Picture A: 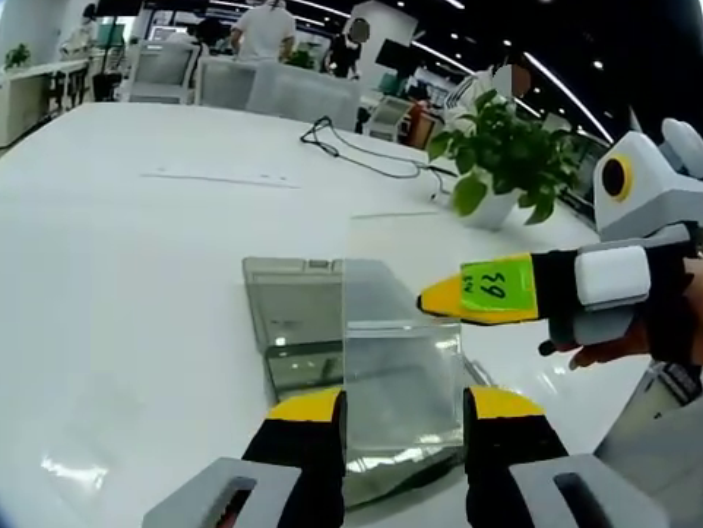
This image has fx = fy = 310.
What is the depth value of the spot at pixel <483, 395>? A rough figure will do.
9 centimetres.

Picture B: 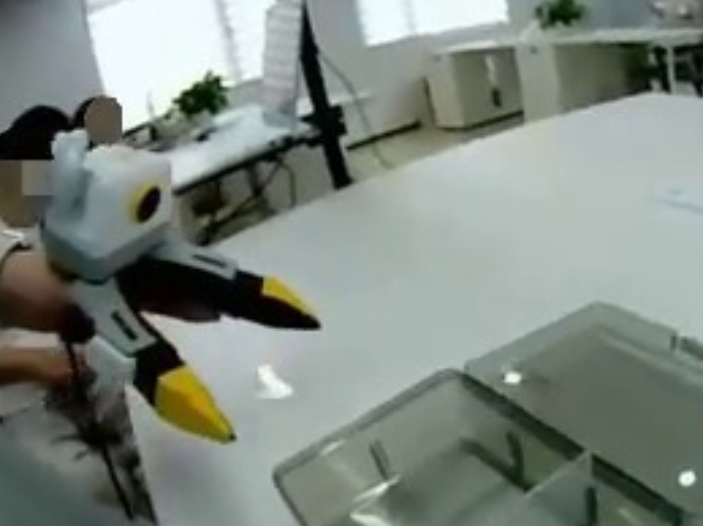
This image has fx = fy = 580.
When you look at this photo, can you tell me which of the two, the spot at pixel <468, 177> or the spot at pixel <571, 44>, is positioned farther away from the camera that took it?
The spot at pixel <571, 44>.

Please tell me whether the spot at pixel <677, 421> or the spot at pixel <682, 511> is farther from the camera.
The spot at pixel <677, 421>.

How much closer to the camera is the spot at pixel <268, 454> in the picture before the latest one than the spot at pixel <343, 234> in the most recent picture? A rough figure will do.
66 centimetres.

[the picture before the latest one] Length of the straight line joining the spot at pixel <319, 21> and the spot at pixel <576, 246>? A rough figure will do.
574 centimetres.

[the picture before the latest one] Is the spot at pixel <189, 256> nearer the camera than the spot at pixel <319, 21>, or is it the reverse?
The spot at pixel <189, 256>.

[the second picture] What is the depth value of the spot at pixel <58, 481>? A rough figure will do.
29 centimetres.

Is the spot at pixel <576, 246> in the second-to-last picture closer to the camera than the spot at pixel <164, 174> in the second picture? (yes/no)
No.

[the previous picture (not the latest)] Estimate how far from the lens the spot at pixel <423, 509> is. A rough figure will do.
16 centimetres.

